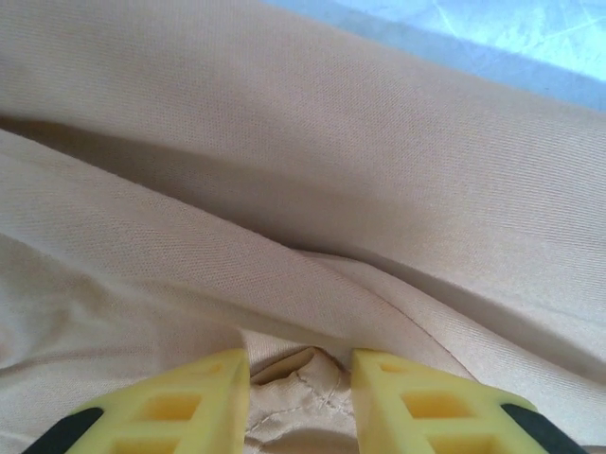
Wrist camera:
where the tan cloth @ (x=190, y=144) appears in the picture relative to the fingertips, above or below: above
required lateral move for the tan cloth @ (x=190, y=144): left
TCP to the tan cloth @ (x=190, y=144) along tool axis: 1.5 centimetres
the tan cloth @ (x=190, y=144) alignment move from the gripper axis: 2.5 centimetres to the left, then 5.3 centimetres up
